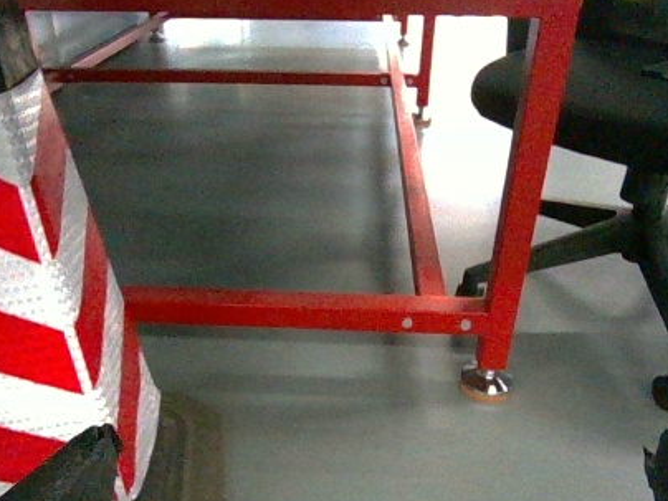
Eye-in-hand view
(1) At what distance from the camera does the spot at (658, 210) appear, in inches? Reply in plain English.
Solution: In camera coordinates, the spot at (658, 210) has a depth of 44.6 inches.
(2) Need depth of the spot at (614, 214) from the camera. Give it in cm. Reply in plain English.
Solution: The range from the camera to the spot at (614, 214) is 125.4 centimeters.
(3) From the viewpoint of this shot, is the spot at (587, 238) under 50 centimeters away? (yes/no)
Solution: No
